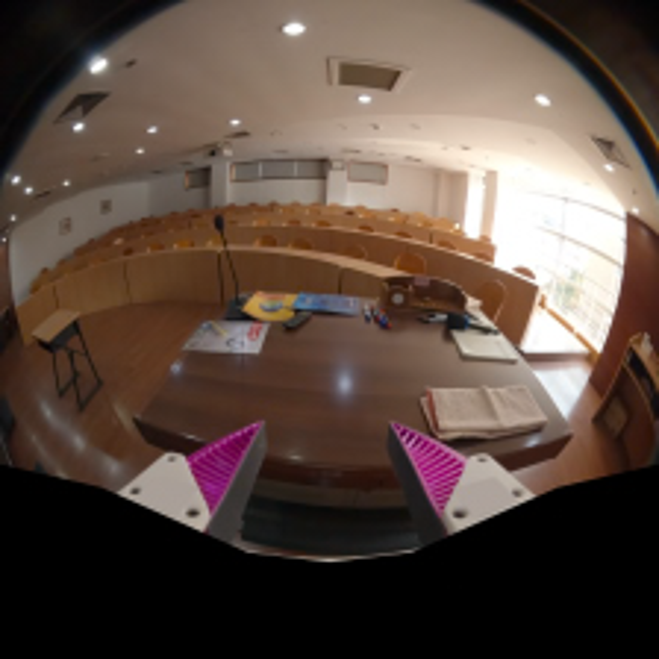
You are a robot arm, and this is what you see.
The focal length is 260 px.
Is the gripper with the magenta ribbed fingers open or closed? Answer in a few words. It is open.
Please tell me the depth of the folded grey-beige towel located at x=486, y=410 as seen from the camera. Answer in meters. approx. 0.55 m
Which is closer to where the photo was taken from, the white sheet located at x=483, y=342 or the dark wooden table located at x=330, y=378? the dark wooden table
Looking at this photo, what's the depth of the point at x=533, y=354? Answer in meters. approx. 2.44 m
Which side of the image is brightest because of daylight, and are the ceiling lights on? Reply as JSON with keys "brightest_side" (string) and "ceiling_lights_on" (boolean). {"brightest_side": "right", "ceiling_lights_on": true}
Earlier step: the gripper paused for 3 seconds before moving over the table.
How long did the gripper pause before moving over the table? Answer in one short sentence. It paused for 3 seconds.
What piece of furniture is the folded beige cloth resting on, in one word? Table
